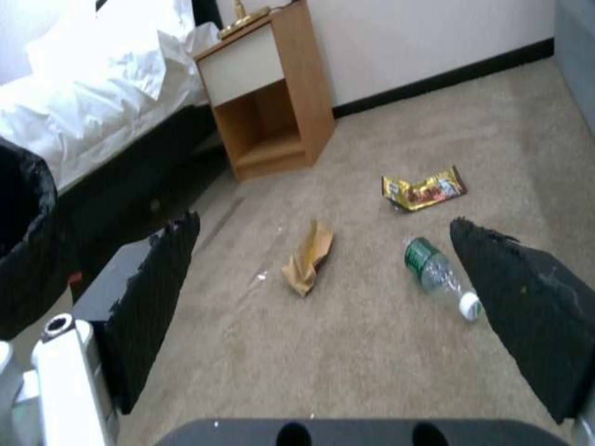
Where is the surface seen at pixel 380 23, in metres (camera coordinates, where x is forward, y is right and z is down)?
(1.247, 0.341, -0.628)

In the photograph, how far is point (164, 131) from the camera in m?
1.18

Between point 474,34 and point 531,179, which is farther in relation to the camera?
point 474,34

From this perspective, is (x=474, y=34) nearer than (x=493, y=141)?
No

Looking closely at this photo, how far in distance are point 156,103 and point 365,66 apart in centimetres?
87.9

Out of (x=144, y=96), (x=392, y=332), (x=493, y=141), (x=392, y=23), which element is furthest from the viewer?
(x=392, y=23)

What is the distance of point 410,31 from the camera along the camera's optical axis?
1.21 m

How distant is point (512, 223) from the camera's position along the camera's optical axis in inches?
23.88

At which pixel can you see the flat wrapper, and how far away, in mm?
(425, 189), 775 mm

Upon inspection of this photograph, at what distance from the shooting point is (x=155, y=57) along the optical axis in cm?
101.1

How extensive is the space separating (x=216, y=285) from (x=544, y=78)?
1.16 m

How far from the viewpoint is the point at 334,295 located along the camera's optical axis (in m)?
0.66

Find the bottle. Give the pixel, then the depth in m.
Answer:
(439, 276), 0.534 m

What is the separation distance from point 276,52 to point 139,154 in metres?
0.56

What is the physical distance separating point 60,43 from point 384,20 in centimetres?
183.2

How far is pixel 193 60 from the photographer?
47.55 inches

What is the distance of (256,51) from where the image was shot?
1.09 meters

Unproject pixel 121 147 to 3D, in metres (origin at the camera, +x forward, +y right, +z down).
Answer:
(0.994, -0.591, -0.191)

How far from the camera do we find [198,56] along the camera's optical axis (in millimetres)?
1190
